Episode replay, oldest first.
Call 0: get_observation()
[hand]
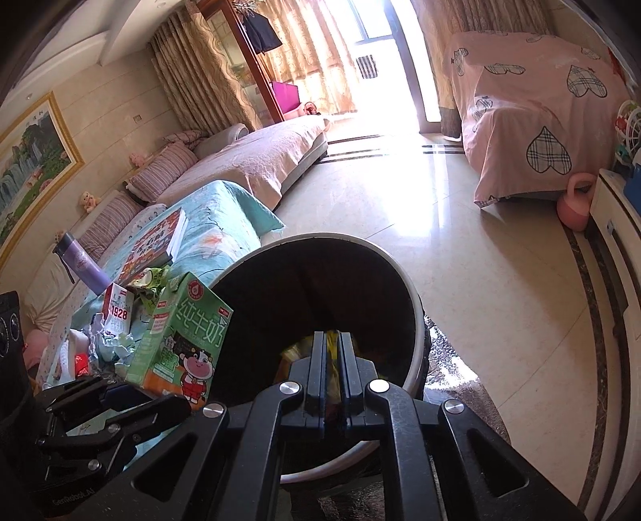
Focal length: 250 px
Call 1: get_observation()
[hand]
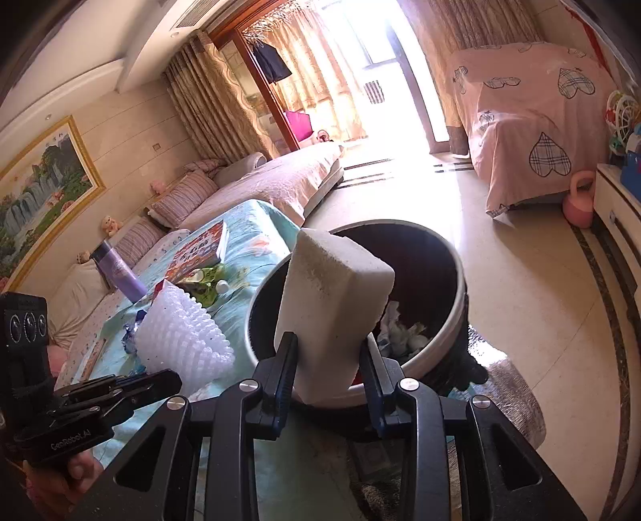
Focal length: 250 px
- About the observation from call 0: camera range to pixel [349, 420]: 68 mm
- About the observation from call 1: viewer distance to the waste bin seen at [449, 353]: 145 mm
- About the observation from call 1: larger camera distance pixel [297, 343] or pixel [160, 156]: pixel [160, 156]
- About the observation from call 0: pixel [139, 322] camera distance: 291 mm
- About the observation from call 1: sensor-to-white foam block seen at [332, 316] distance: 95 mm
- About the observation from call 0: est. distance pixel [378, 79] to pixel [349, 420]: 3478 mm
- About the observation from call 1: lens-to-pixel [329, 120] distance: 3138 mm
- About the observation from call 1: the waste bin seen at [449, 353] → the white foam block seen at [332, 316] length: 101 mm
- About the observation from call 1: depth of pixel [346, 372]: 112 mm
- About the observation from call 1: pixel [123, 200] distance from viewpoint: 1855 mm
